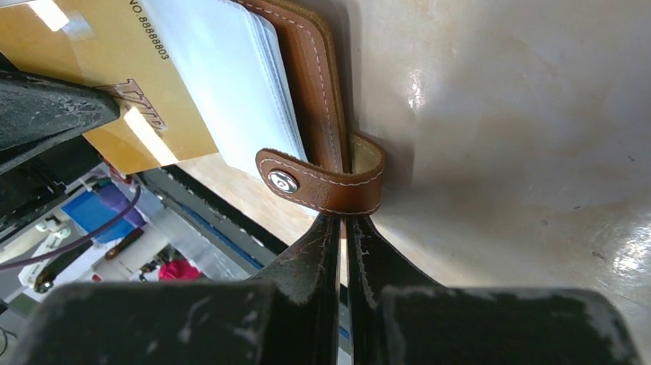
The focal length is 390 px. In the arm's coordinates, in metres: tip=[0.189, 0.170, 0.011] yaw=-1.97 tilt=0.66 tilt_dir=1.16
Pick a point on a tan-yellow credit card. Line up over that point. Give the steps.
Tan-yellow credit card: pixel (101, 52)
Spot straight below the gripper: (349, 202)
Error right in the image ≈ -0.089 m
Error up in the image ≈ 0.046 m
Image right, in the arm's axes = (cos(yaw), sin(yaw)) = (cos(-1.97), sin(-1.97)) = (-0.389, -0.921)
Image up, in the arm's axes = (-sin(yaw), cos(yaw)) = (0.921, -0.389)
Move = error right × image right + error up × image up = -0.089 × (-0.389, -0.921) + 0.046 × (0.921, -0.389) = (0.077, 0.064) m
Target = tip + move = (0.189, 0.170) + (0.077, 0.064) = (0.266, 0.234) m
Distance to move = √(0.077² + 0.064²) = 0.100 m
Lined up to begin with (within 0.02 m)? 0.100 ≥ 0.02, so no
